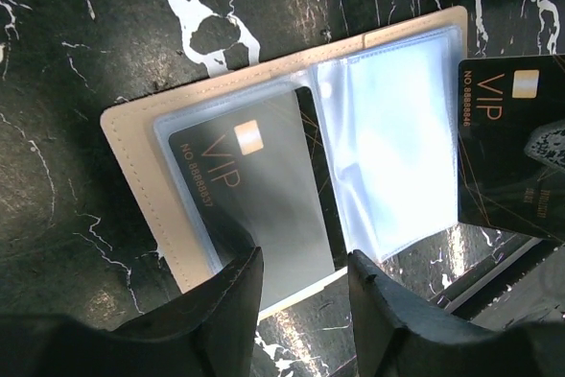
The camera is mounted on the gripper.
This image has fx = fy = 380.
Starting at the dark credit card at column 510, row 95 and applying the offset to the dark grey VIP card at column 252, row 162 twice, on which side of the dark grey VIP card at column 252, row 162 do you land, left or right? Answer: left
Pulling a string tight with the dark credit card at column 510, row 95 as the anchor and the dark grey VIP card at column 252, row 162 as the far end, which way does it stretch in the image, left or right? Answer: left
